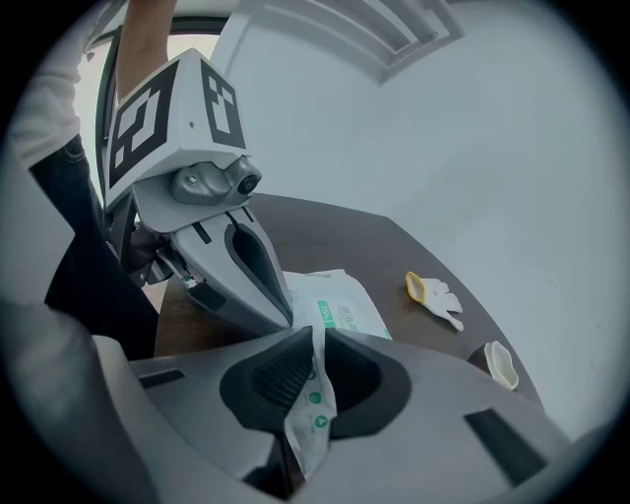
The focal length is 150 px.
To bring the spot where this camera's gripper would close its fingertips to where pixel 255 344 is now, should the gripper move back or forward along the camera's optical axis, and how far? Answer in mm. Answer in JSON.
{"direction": "back", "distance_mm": 46}

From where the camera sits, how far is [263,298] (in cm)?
11.6

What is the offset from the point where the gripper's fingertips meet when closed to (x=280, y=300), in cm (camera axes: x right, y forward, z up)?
(-2.7, 2.5, 1.0)

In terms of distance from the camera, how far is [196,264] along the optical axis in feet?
0.267

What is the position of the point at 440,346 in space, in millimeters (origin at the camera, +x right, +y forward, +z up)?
(219, 195, -163)

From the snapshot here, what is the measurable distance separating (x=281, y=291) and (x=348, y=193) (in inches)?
43.35

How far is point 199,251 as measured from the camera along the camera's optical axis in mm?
85

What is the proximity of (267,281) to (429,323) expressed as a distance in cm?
30.2

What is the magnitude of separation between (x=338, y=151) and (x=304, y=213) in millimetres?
828

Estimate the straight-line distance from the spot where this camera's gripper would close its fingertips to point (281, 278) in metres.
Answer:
0.055

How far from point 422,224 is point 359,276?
571 mm

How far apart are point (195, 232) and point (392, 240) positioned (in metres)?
0.555

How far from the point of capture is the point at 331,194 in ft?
3.594

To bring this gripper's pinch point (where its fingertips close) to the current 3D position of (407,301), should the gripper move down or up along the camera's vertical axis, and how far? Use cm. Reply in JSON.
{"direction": "down", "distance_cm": 4.2}

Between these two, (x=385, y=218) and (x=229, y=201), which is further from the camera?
(x=385, y=218)

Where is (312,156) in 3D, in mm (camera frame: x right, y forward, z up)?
(-34, 929, 685)

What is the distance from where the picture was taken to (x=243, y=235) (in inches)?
5.11

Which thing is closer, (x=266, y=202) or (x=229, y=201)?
(x=229, y=201)

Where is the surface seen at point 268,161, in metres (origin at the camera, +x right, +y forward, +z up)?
(-0.323, 0.862, 0.607)

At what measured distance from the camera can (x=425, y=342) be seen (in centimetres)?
19.6

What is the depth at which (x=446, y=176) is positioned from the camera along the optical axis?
502mm

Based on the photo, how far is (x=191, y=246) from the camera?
0.080m

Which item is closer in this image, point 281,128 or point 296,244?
point 296,244

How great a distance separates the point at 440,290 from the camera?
1.072 ft

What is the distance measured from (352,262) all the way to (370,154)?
3.075 feet

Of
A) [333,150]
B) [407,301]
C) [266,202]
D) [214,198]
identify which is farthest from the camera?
[333,150]

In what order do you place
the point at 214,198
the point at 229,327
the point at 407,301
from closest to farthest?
the point at 214,198 < the point at 229,327 < the point at 407,301
